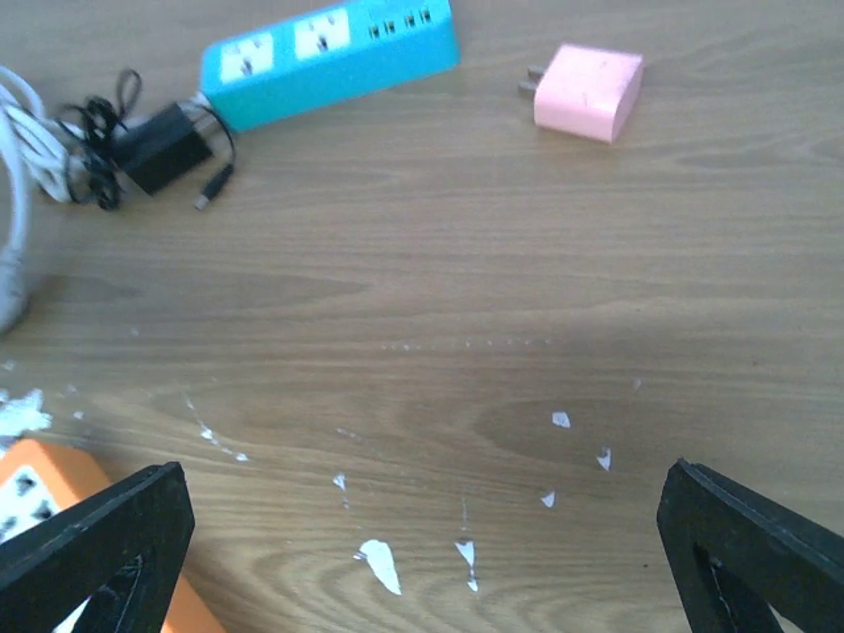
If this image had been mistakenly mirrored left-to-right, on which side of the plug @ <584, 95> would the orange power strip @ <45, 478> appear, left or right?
right
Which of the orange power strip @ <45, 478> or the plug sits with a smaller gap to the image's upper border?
the plug
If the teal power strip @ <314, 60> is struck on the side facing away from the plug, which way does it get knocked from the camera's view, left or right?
right
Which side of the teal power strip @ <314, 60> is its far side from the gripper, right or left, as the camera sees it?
left
